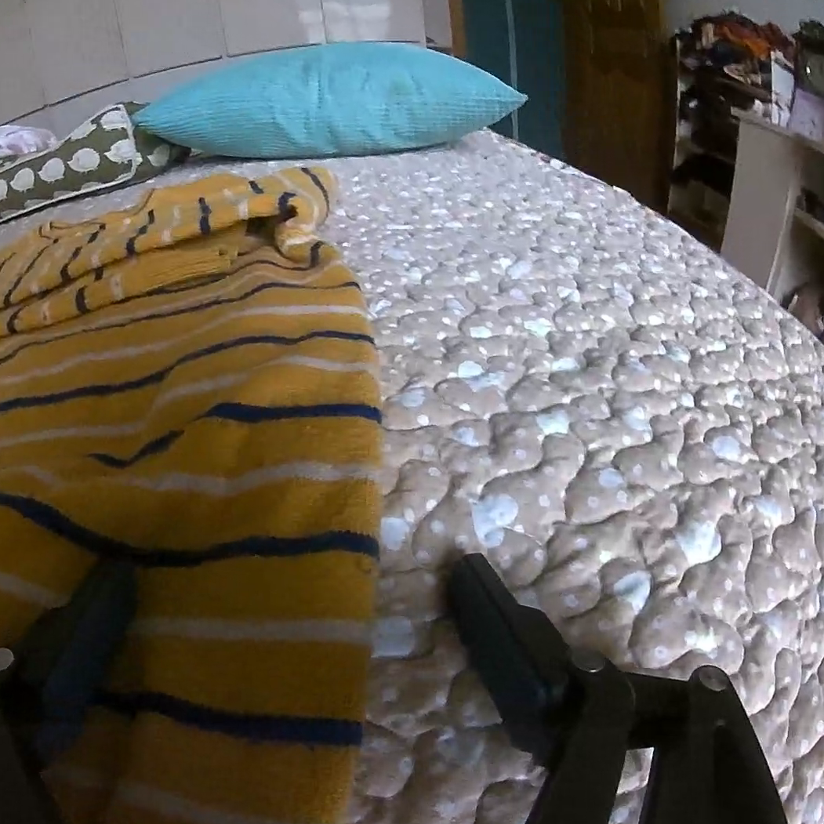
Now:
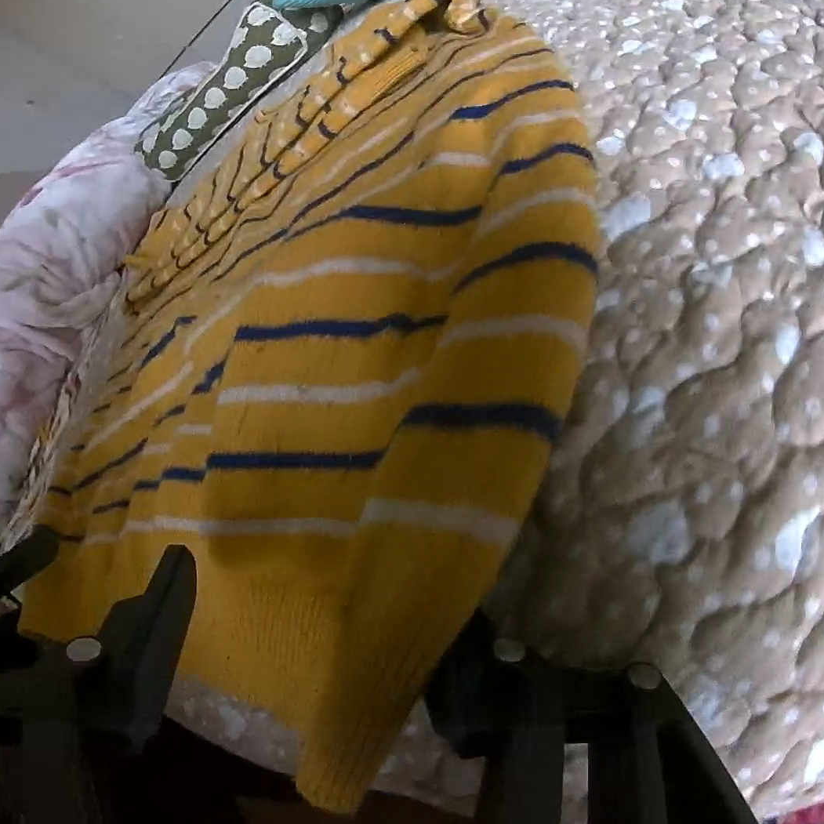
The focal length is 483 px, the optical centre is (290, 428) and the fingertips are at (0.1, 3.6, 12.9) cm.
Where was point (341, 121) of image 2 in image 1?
[103, 299]
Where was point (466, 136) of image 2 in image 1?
[224, 435]
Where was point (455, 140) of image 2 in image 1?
[209, 433]
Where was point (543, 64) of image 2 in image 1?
[357, 367]
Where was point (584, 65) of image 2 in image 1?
[403, 373]
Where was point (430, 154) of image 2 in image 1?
[171, 436]
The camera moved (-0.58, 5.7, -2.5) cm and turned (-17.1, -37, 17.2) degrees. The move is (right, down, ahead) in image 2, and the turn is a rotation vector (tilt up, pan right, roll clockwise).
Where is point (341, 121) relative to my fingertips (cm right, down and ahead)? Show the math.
Match in image 1: (103, 299)
Lens distortion: too large to triangulate
Depth by eye: about 25.0 cm
Right of the camera: about 3.1 cm
Down from the camera: about -18.7 cm
From the fingertips = (right, down, depth) - fingertips = (3.1, -18.7, 25.0) - (0.1, 3.6, 12.9) = (3.0, -22.3, 12.1) cm
If I closed now, would that point be between the fingertips? no
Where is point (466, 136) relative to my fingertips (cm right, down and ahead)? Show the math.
Match in image 1: (224, 435)
Lens distortion: too large to triangulate
Depth by eye: about 13.5 cm
Right of the camera: about 6.0 cm
Down from the camera: about -10.0 cm
From the fingertips = (right, down, depth) - fingertips = (6.0, -10.0, 13.5) - (0.1, 3.6, 12.9) = (5.9, -13.6, 0.6) cm
If I closed now, would that point be between the fingertips? no
